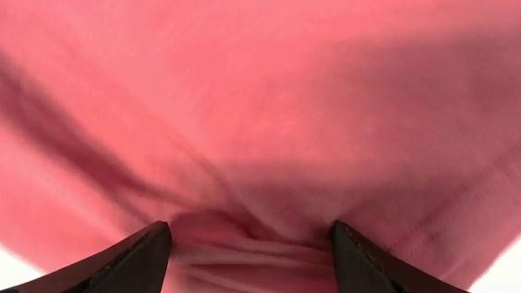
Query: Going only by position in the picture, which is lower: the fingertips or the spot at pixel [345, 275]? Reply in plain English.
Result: The spot at pixel [345, 275] is lower in the picture.
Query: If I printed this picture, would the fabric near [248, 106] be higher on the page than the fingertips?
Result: Yes.
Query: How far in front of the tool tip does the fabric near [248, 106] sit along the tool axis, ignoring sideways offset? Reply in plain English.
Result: 1.2 inches more.
